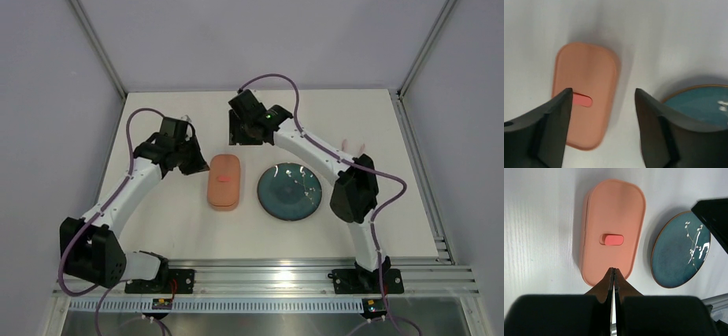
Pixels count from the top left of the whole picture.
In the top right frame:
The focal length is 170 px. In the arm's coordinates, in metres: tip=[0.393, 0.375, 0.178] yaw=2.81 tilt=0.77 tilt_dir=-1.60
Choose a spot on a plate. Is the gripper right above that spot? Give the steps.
Plate: pixel (708, 101)
Spot straight below the gripper: (629, 69)
Gap right in the image ≈ 0.125 m
Gap up in the image ≈ -0.045 m
Image right, in the arm's axes = (cos(yaw), sin(yaw)) = (cos(2.81), sin(2.81)) = (-0.946, 0.326)
Image up, in the arm's axes = (-sin(yaw), cos(yaw)) = (-0.326, -0.946)
Move = gap right × image right + gap up × image up = 0.125 × (-0.946, 0.326) + (-0.045) × (-0.326, -0.946) = (-0.104, 0.083) m
New position = tip + move = (0.393, 0.375) + (-0.104, 0.083) = (0.289, 0.458) m
Length of the move = √((-0.104)² + 0.083²) = 0.133 m
Lined up (within 0.02 m)? 0.133 ≥ 0.02, so no
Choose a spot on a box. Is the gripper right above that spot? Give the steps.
Box: pixel (590, 73)
Spot straight below the gripper: (629, 69)
Gap right in the image ≈ -0.053 m
Gap up in the image ≈ -0.001 m
Image right, in the arm's axes = (cos(yaw), sin(yaw)) = (cos(2.81), sin(2.81)) = (-0.946, 0.326)
Image up, in the arm's axes = (-sin(yaw), cos(yaw)) = (-0.326, -0.946)
Move = gap right × image right + gap up × image up = -0.053 × (-0.946, 0.326) + (-0.001) × (-0.326, -0.946) = (0.050, -0.016) m
New position = tip + move = (0.393, 0.375) + (0.050, -0.016) = (0.443, 0.359) m
Length of the move = √(0.050² + (-0.016)²) = 0.052 m
Lined up (within 0.02 m)? 0.052 ≥ 0.02, so no
